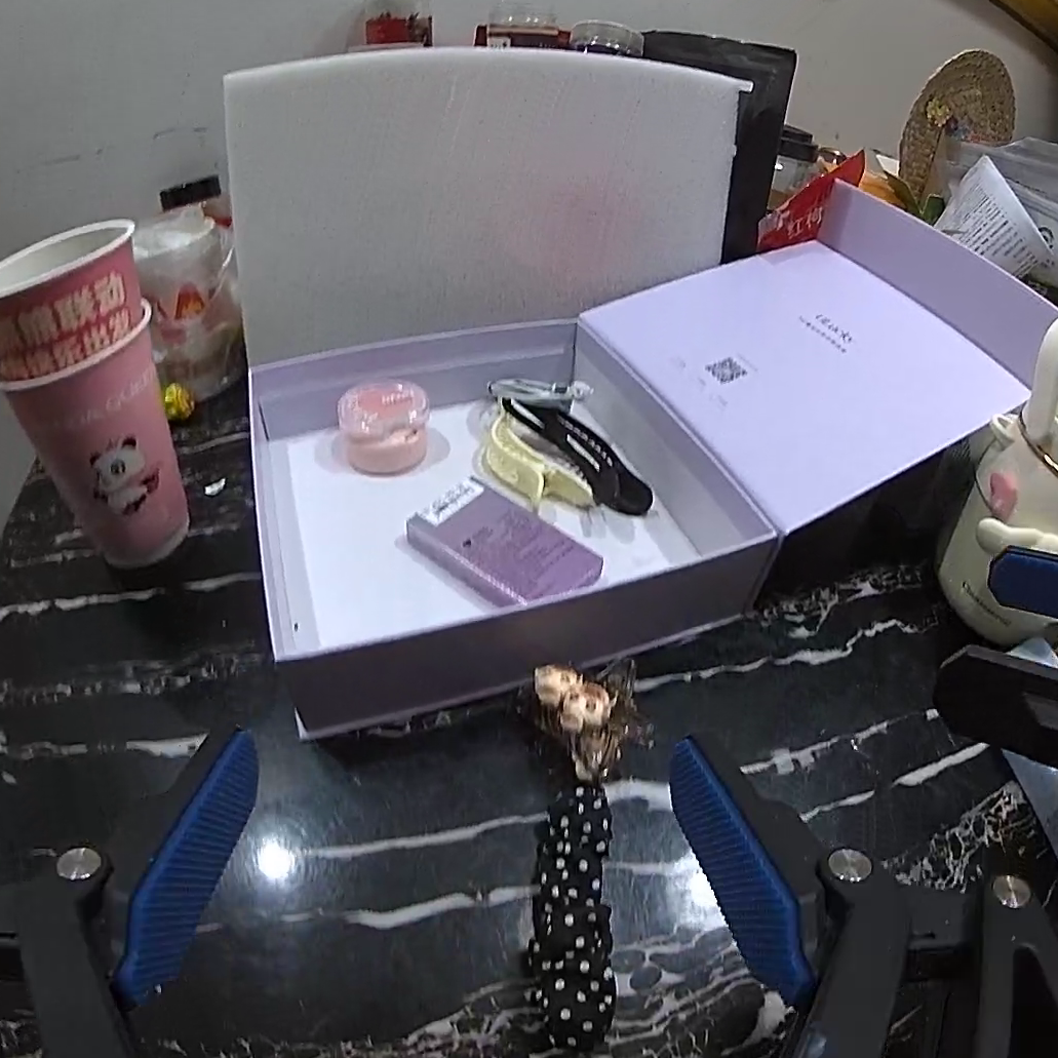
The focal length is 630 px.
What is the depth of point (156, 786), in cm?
23.9
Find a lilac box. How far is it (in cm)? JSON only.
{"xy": [771, 388], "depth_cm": 30.7}
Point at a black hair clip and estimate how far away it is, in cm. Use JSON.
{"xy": [617, 490], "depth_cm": 32.3}
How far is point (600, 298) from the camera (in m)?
0.406
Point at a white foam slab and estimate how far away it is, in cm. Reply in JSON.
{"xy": [452, 189], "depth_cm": 35.3}
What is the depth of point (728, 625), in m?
0.297
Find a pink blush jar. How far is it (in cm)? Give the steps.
Pixel: (384, 416)
Edges: (340, 428), (426, 428)
Apparent size = 426 - 340 = 86 px
Physical size ~ 5.1 cm
Depth = focal length * physical size / apparent size = 630 * 5.1 / 86 = 37.4 cm
